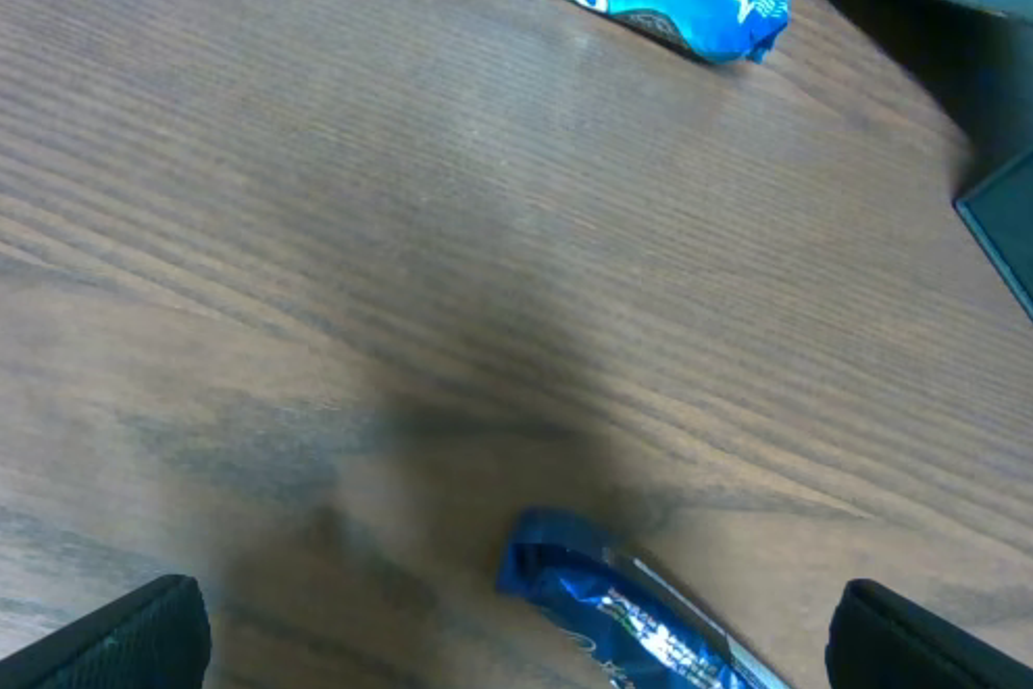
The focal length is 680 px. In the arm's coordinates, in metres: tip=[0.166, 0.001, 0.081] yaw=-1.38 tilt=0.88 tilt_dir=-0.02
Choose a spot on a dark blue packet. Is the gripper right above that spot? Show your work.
Dark blue packet: pixel (652, 654)
Going straight down, the gripper lands at: (421, 633)
Gap right in the image ≈ 0.057 m
Gap up in the image ≈ -0.005 m
Image right, in the arm's axes = (cos(yaw), sin(yaw)) = (cos(-1.38), sin(-1.38)) = (0.190, -0.982)
Image up, in the arm's axes = (-sin(yaw), cos(yaw)) = (0.982, 0.190)
Move = gap right * image right + gap up * image up = 0.057 * (0.190, -0.982) + (-0.005) * (0.982, 0.190) = (0.006, -0.057) m
New position = tip + move = (0.166, 0.001) + (0.006, -0.057) = (0.172, -0.056) m
Distance to move = sqrt(0.006^2 + (-0.057)^2) = 0.057 m
Lined up (within 0.02 m)? 0.057 >= 0.02, so no
